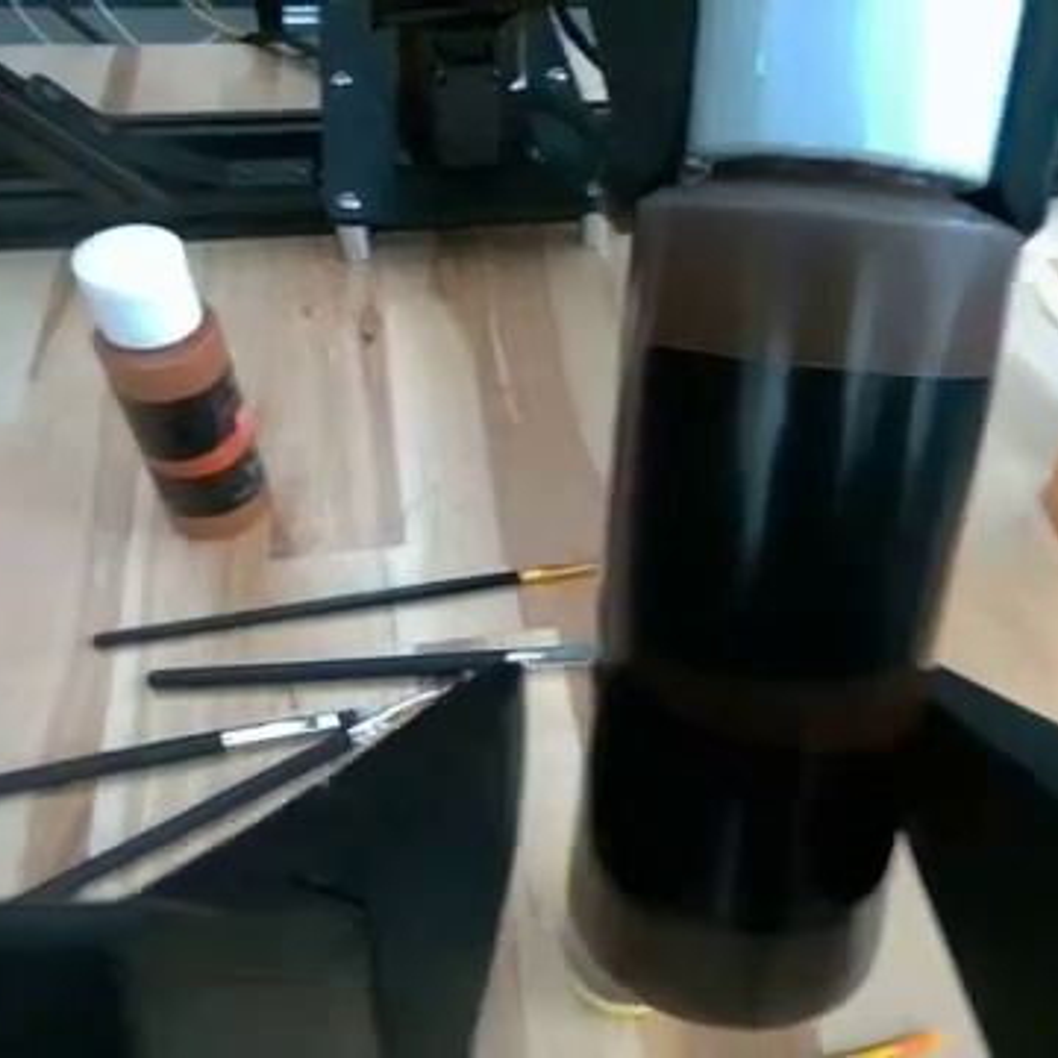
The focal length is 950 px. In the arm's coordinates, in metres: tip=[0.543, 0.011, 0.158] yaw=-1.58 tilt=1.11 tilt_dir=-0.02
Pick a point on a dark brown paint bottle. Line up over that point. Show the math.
Dark brown paint bottle: pixel (803, 530)
Where the gripper would land: (722, 689)
Error right in the image ≈ 0.002 m
Error up in the image ≈ -0.008 m (measured parallel to the ground, though from here the point appears above the landing spot)
Image right, in the arm's axes = (cos(yaw), sin(yaw)) = (cos(-1.58), sin(-1.58)) = (-0.009, -1.000)
Image up, in the arm's axes = (-sin(yaw), cos(yaw)) = (1.000, -0.009)
Move = error right × image right + error up × image up = 0.002 × (-0.009, -1.000) + (-0.008) × (1.000, -0.009) = (-0.008, -0.002) m
Goal = tip + move = (0.543, 0.011) + (-0.008, -0.002) = (0.535, 0.009) m
Length of the move = √((-0.008)² + (-0.002)²) = 0.008 m
Lined up before moving (within 0.02 m)? 0.008 < 0.02, so yes
